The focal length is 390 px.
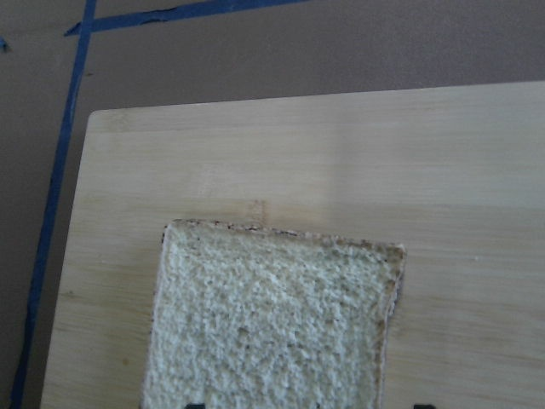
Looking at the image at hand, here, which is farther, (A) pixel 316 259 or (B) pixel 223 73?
(B) pixel 223 73

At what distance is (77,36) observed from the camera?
280mm

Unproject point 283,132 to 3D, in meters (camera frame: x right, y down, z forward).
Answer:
(0.005, -0.036, 0.202)

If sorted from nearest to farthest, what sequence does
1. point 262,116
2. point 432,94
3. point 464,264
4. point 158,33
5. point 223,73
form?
point 464,264, point 432,94, point 262,116, point 223,73, point 158,33

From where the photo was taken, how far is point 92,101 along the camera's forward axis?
0.858 feet

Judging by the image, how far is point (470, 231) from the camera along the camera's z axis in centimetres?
16.3

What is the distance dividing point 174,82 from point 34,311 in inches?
6.55

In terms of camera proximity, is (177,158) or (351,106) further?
(177,158)

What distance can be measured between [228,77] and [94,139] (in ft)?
0.299

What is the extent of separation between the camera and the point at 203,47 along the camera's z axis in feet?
0.791

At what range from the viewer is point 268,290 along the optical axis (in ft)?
0.568

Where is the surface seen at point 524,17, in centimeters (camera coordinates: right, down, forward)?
(11.8, -8.7, 18.4)

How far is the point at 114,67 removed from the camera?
0.858ft

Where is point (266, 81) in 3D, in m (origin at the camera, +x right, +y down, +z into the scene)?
(-0.004, -0.068, 0.221)

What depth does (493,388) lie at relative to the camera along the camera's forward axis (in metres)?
0.149

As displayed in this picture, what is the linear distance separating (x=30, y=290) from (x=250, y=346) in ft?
0.532

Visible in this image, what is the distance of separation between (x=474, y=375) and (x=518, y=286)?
0.038 metres

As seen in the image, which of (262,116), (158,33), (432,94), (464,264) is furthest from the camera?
(158,33)

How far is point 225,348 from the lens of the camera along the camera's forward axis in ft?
0.575

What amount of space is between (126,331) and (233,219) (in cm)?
8.1

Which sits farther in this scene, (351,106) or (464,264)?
(351,106)

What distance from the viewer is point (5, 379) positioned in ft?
0.785
